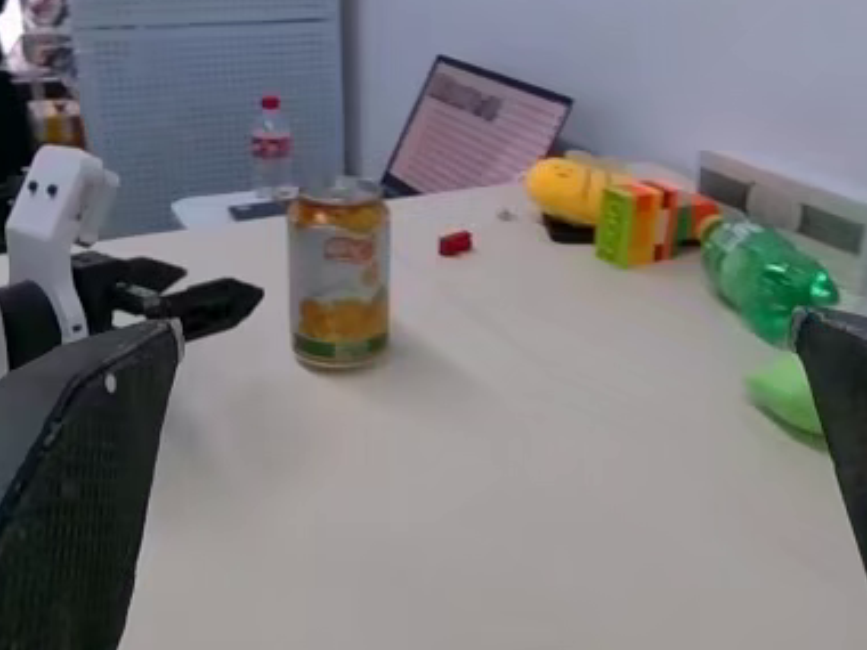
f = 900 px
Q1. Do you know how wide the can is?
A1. Approximately 2.4 inches.

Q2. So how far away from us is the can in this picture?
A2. Approximately 21.3 inches.

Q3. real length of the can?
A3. Approximately 4.6 inches.

